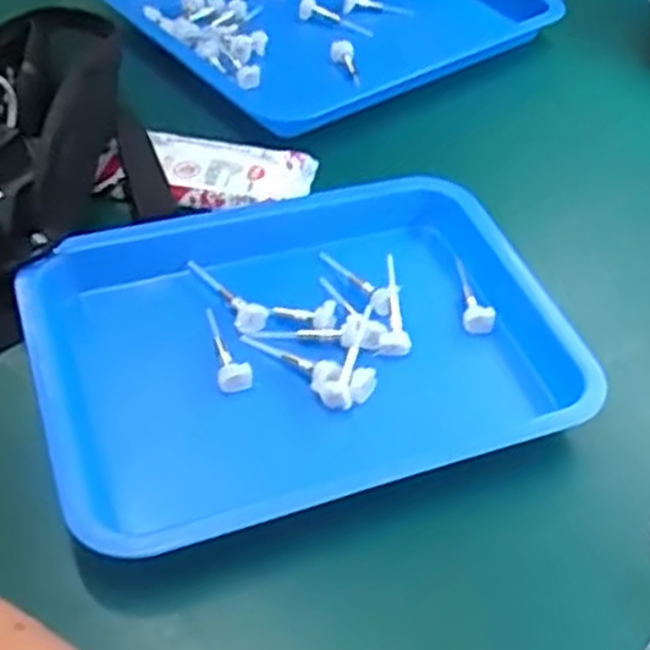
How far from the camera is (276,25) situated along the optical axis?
781mm

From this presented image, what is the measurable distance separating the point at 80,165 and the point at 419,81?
0.932 ft

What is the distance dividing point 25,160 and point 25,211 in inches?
1.35

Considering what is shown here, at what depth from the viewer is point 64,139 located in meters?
0.575

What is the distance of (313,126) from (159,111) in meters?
0.114

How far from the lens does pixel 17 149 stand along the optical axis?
22.02 inches

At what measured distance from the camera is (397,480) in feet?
1.384

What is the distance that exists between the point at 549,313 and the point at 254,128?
0.268 meters

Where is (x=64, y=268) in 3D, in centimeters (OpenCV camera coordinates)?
(-14.7, -3.1, 52.7)

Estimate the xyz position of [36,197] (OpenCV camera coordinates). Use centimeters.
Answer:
(-16.8, -7.4, 54.7)

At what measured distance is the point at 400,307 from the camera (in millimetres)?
530

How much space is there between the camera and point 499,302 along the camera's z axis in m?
0.529

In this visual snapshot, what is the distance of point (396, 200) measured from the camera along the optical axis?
0.580 m

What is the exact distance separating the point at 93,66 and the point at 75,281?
0.156 m

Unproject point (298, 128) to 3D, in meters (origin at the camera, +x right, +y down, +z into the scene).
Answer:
(-0.017, -0.144, 0.664)

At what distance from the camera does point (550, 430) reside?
0.444 metres

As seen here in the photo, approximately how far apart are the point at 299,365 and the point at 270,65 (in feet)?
1.152

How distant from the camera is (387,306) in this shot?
1.739 ft
